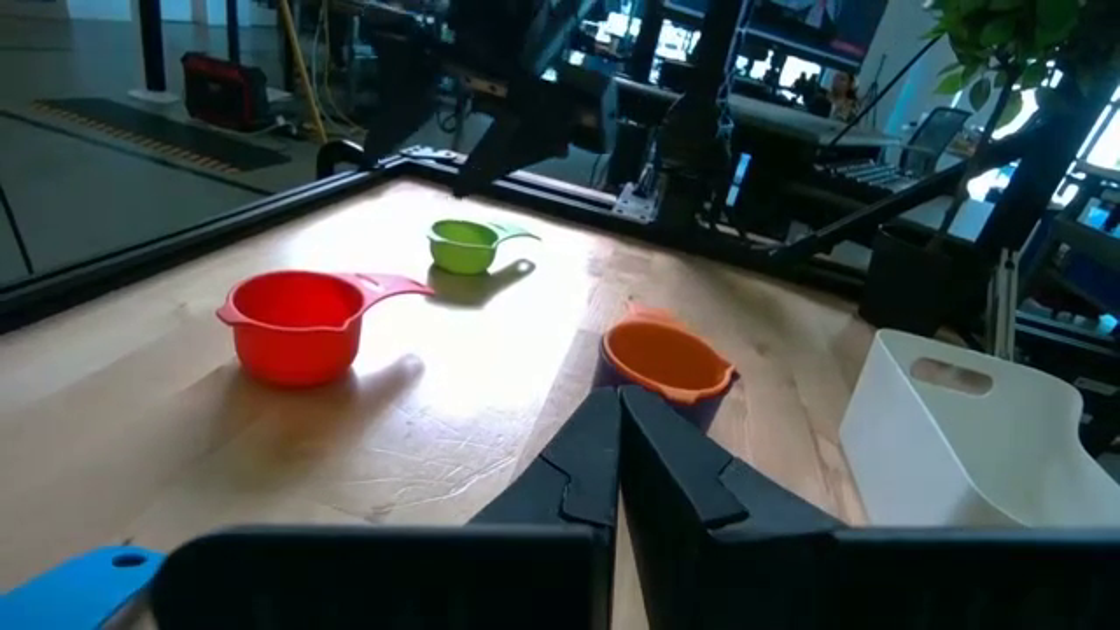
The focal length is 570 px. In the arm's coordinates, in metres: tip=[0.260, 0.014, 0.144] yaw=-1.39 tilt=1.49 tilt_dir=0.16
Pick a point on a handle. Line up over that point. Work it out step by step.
Handle: at (76, 595)
Where the gripper would land: below the picture
Gap right in the picture ≈ -0.153 m
Gap up in the picture ≈ 0.044 m
Picture right, in the arm's axes = (cos(yaw), sin(yaw)) = (cos(-1.39), sin(-1.39)) = (0.180, -0.984)
Picture up, in the arm's axes = (-sin(yaw), cos(yaw)) = (0.984, 0.180)
Move = gap right · picture right + gap up · picture up = -0.153 · (0.180, -0.984) + 0.044 · (0.984, 0.180) = (0.016, 0.158) m
New position = tip + move = (0.260, 0.014) + (0.016, 0.158) = (0.276, 0.172) m
Distance to move = √(0.016² + 0.158²) = 0.159 m
Lined up before the move (within 0.02 m)? 0.159 ≥ 0.02, so no
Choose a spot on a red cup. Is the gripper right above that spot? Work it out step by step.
Red cup: at (293, 312)
Where the gripper would land: below the picture
Gap right in the picture ≈ -0.162 m
Gap up in the picture ≈ 0.237 m
Picture right, in the arm's axes = (cos(yaw), sin(yaw)) = (cos(-1.39), sin(-1.39)) = (0.180, -0.984)
Picture up, in the arm's axes = (-sin(yaw), cos(yaw)) = (0.984, 0.180)
Move = gap right · picture right + gap up · picture up = -0.162 · (0.180, -0.984) + 0.237 · (0.984, 0.180) = (0.204, 0.202) m
New position = tip + move = (0.260, 0.014) + (0.204, 0.202) = (0.464, 0.216) m
Distance to move = √(0.204² + 0.202²) = 0.287 m
Lined up (within 0.02 m)? 0.287 ≥ 0.02, so no
